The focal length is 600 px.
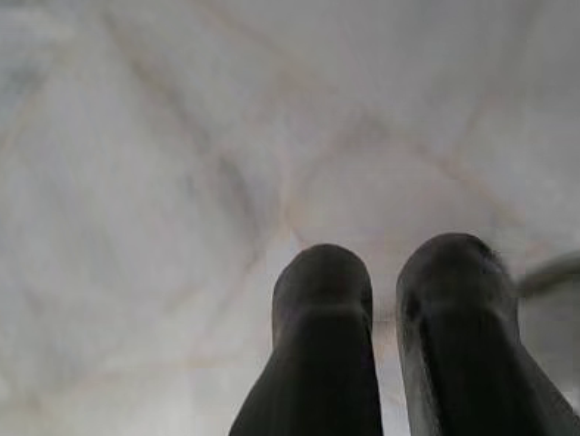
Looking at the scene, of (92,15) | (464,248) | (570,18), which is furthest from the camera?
(92,15)

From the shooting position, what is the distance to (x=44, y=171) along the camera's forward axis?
2.158 ft

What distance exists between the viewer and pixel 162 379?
64.6 cm

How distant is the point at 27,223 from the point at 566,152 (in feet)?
1.847

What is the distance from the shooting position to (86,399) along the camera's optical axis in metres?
0.665

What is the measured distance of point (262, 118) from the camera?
1.998 ft

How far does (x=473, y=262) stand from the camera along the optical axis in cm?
8.4

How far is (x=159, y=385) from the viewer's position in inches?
25.48

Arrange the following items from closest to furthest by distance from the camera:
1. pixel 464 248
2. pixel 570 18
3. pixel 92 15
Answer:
pixel 464 248 → pixel 570 18 → pixel 92 15

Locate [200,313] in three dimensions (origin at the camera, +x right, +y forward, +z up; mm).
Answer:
(-93, 633, -101)

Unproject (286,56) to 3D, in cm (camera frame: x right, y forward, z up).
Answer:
(-0.3, 60.1, 15.9)

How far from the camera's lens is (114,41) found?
63.4 cm

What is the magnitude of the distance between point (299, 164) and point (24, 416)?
420 millimetres

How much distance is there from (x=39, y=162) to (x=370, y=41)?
369 millimetres

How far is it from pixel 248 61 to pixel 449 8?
0.203 m

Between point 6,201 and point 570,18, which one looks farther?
point 6,201

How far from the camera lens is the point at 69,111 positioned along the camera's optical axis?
2.125 feet

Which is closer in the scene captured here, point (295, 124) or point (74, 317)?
point (295, 124)

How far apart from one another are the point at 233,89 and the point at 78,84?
0.165 metres

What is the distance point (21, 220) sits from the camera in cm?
66.7

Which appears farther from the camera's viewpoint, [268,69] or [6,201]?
[6,201]

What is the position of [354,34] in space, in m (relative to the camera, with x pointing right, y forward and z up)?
(0.063, 0.587, 0.178)

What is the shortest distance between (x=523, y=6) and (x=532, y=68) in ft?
0.192
